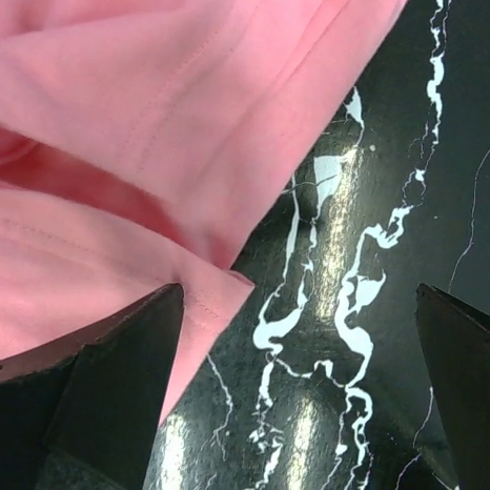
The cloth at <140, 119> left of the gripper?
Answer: Yes
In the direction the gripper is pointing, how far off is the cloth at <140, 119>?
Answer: Roughly 2.1 centimetres ahead of the tips.
